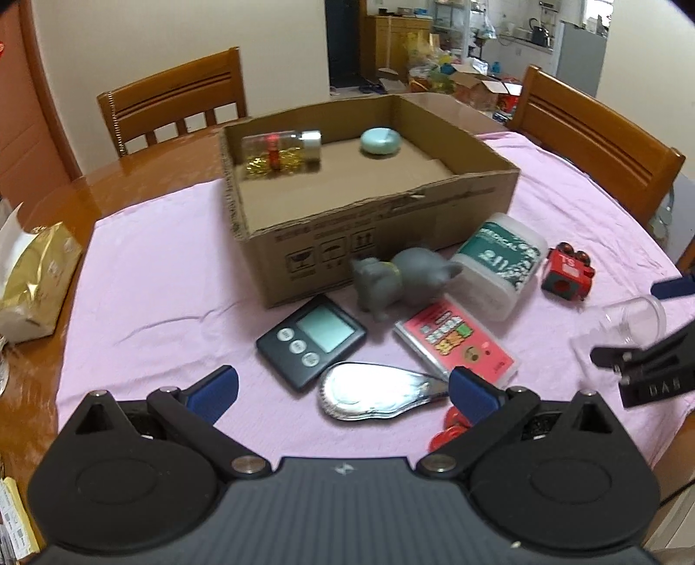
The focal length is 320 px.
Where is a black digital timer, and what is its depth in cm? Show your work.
Position in the image: (317, 336)
Endpoints: (274, 368), (347, 313)
Size in pixels = √((347 − 274)² + (368 − 313)²) = 91 px
Physical size ≈ 6.8 cm
Distance = focal length × physical size ÷ size in pixels = 320 × 6.8 ÷ 91 = 23.9 cm
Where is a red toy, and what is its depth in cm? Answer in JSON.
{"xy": [568, 275], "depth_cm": 23.8}
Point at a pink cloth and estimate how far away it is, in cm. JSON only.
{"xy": [167, 307], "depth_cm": 26.1}
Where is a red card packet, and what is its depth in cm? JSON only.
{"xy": [442, 332], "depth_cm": 22.8}
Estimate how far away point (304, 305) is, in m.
0.249
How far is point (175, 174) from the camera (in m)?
0.421
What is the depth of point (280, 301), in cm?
25.4
